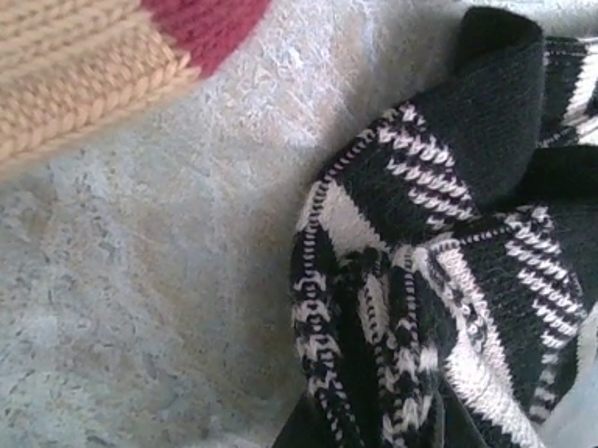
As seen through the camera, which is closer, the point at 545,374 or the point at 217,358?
the point at 217,358

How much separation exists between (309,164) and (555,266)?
52 millimetres

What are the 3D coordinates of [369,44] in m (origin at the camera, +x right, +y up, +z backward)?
(0.011, 0.029, -0.097)

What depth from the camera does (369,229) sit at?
97 millimetres

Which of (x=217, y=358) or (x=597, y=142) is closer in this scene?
(x=217, y=358)

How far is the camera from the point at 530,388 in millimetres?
124

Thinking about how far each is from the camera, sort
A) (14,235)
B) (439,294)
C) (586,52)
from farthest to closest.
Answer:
(586,52) > (439,294) > (14,235)

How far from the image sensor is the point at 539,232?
107 millimetres

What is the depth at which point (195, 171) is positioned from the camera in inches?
3.31

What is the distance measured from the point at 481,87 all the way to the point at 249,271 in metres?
0.046

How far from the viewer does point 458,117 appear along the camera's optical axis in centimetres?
9.4

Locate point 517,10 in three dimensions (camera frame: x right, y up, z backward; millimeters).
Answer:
(45, 44, -118)

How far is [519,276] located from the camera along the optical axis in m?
0.108

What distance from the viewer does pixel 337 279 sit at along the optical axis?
92 millimetres

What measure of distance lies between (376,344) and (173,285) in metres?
0.029

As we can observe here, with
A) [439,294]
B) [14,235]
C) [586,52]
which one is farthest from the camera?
[586,52]

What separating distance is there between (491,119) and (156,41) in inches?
2.40

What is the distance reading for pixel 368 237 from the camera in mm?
97

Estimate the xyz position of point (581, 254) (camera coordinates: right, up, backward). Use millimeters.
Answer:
(55, -6, -114)

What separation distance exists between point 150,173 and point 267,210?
0.064 feet

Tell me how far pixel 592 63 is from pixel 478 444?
0.093 meters

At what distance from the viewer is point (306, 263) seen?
0.090 m

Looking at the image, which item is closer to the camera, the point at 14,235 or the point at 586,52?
the point at 14,235
